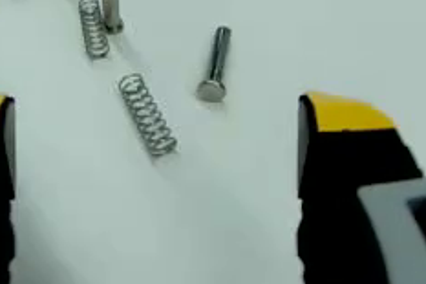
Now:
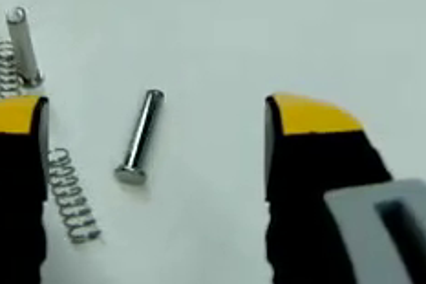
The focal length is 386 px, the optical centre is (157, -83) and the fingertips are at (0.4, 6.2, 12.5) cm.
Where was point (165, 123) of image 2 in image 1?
[233, 56]
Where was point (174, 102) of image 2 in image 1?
[238, 39]
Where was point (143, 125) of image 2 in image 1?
[220, 50]
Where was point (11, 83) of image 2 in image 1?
[97, 32]
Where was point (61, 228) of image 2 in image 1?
[139, 144]
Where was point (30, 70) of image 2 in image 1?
[113, 19]
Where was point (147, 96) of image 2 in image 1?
[218, 30]
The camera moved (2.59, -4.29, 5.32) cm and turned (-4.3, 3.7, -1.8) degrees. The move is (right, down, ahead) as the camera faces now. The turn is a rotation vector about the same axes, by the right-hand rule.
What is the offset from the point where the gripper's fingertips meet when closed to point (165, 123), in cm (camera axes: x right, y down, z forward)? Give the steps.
In image 1: (233, 56)
Lens distortion: too large to triangulate
Depth ≈ 19.8 cm
Right of the camera ≈ 0.4 cm
Down from the camera ≈ 11.7 cm
Offset = (right, down, depth) - fingertips = (0.4, 11.7, 19.8) - (0.4, 6.2, 12.5) = (0.0, 5.5, 7.3) cm
Between the fingers? no
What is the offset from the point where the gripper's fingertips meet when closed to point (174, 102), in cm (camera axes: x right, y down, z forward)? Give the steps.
In image 1: (238, 39)
Lens distortion: too large to triangulate
Depth ≈ 21.2 cm
Right of the camera ≈ 1.0 cm
Down from the camera ≈ 11.0 cm
Offset = (right, down, depth) - fingertips = (1.0, 11.0, 21.2) - (0.4, 6.2, 12.5) = (0.6, 4.8, 8.7) cm
Between the fingers? no
